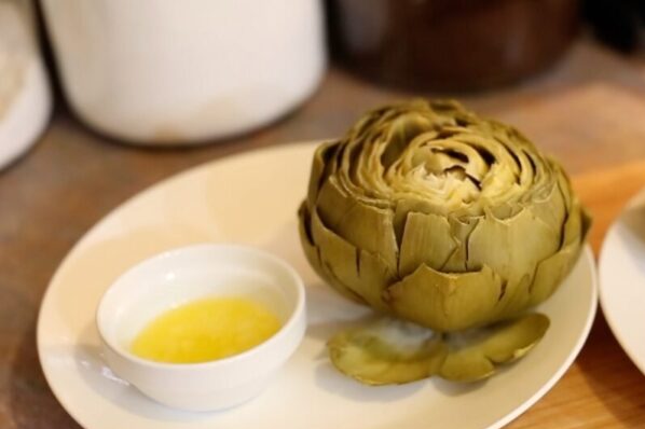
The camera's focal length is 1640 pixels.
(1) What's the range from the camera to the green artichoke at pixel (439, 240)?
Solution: Approximately 58.6 cm.
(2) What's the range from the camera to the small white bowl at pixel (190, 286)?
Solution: Approximately 63.4 cm.
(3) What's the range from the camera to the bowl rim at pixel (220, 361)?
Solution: Approximately 58.0 cm.
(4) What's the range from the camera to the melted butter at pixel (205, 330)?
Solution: Approximately 61.4 cm.
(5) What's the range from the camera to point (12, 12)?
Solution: Approximately 77.8 cm.
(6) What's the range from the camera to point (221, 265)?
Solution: Approximately 64.0 cm.
